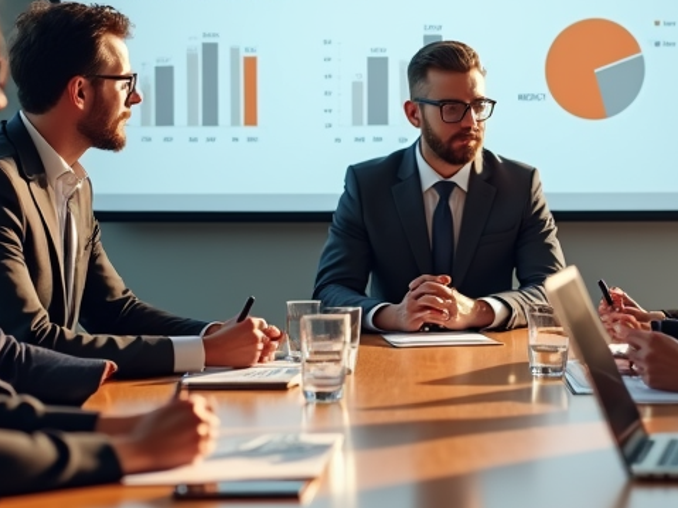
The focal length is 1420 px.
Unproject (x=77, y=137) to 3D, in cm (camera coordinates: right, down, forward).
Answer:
(-62, -28, 343)

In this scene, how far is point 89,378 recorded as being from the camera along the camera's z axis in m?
2.65

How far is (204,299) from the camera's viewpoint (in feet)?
16.8

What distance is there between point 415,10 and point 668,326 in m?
1.91

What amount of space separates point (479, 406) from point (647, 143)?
2.75 m

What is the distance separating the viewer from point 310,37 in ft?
16.4

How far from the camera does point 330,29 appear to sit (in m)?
4.99

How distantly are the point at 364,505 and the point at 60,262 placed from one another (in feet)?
5.55

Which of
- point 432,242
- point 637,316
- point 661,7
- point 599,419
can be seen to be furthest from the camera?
point 661,7

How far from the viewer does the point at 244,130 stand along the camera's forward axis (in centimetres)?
503

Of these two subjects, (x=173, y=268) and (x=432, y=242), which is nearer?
(x=432, y=242)

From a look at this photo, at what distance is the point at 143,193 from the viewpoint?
505cm

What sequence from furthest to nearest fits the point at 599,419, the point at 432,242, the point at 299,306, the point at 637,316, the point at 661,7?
1. the point at 661,7
2. the point at 432,242
3. the point at 637,316
4. the point at 299,306
5. the point at 599,419

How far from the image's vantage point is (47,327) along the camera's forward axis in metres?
3.00

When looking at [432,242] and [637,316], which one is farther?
[432,242]

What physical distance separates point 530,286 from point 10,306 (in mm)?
1533

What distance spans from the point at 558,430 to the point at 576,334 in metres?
0.18

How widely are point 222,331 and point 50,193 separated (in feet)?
2.01

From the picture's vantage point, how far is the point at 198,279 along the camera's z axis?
5.11 metres

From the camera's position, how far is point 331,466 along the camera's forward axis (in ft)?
6.40

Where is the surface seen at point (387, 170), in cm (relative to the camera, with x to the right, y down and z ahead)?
(14, -24, 409)

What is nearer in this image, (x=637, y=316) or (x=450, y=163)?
(x=637, y=316)

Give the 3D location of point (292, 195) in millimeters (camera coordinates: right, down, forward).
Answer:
(-164, -206, 5034)
